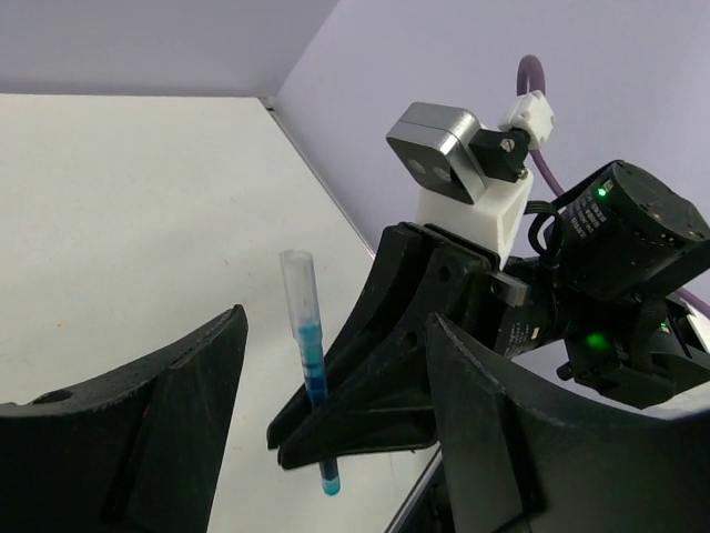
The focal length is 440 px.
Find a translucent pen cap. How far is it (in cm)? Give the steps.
Position in the image: (306, 300)
Opposite edges: (286, 296), (316, 292)
Apparent size = sqrt((316 - 286)**2 + (296 - 292)**2) = 30 px
True size ~ 1.2 cm
Distance = focal length * true size / apparent size = 440 * 1.2 / 30 = 17.6 cm
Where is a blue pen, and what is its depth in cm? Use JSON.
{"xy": [312, 358], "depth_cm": 18.4}
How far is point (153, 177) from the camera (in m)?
0.593
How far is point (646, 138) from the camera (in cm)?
59.1
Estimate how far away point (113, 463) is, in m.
0.068
